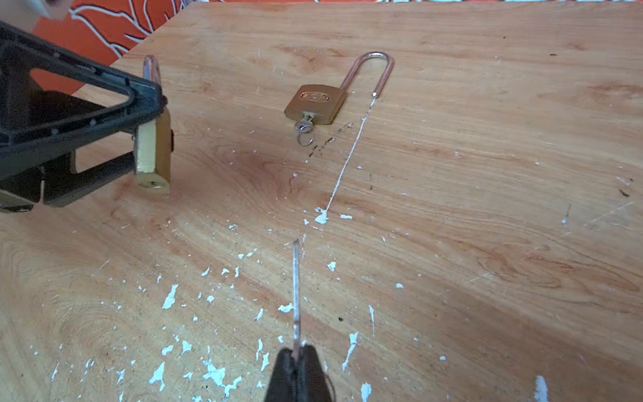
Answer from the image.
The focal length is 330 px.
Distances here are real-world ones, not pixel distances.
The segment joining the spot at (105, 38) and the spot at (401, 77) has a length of 23.9 inches.
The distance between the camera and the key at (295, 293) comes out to 9.8 inches.
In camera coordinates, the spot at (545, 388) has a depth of 7.6 inches.
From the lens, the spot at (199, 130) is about 15.9 inches away.
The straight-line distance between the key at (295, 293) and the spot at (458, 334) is 4.3 inches.
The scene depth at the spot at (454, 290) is 9.1 inches.
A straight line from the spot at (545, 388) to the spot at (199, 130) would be 15.3 inches long.
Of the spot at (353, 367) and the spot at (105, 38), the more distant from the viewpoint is the spot at (105, 38).
